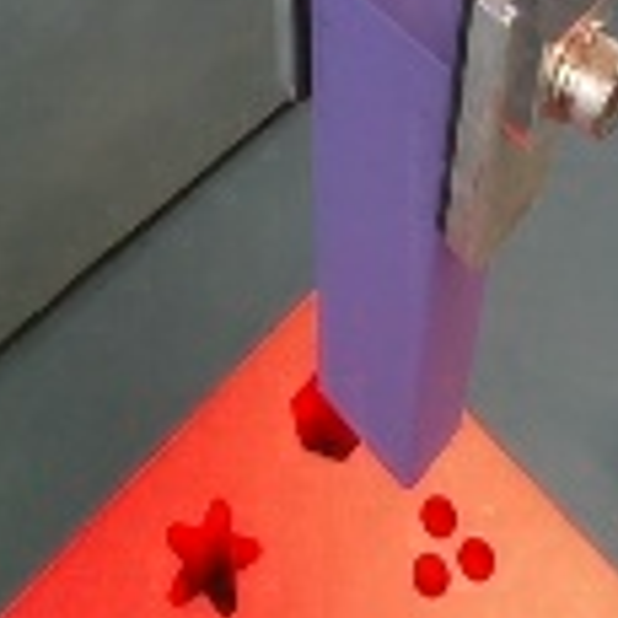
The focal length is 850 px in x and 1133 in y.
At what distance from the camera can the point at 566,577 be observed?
33.7cm

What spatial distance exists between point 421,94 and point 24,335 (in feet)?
1.125

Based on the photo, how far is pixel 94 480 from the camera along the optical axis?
15.78 inches

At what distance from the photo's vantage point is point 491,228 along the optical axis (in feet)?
0.453

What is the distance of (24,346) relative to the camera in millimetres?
432

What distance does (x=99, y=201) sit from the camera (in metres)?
0.446

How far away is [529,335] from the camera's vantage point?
44.8cm

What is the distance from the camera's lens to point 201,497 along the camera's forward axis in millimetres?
345

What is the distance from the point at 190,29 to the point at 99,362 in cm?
14.7

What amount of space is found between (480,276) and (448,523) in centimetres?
19.5

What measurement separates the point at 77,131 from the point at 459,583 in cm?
25.5

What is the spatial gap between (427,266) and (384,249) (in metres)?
0.011

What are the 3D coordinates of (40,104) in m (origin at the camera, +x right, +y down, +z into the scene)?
(-0.134, -0.077, 0.425)

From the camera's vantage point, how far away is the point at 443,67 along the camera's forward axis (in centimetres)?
12.7

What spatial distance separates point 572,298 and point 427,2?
1.156 ft

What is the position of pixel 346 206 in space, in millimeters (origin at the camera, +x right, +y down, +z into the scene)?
(8, -15, 167)

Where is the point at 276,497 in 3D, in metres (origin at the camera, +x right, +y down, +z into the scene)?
(-0.013, 0.058, 0.346)

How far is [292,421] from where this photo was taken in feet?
1.187
